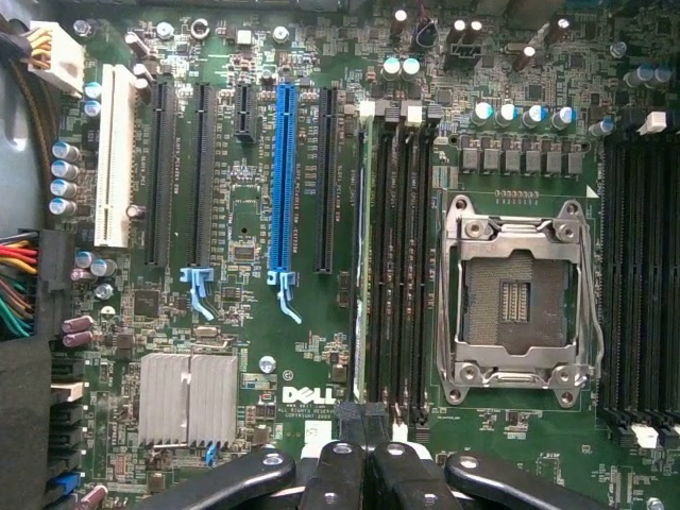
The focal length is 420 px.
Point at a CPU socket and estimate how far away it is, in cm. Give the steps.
Location: (511, 316)
Edge pixels: (513, 386), (518, 216)
Apparent size = √((518 − 513)² + (386 − 216)²) = 170 px
Real size ≈ 8.4 cm
Distance = focal length × real size / apparent size = 420 × 8.4 / 170 = 20.8 cm
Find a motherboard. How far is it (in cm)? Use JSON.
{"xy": [324, 209], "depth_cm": 20.7}
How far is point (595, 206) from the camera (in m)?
0.212
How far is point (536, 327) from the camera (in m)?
0.208
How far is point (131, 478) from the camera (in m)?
0.208
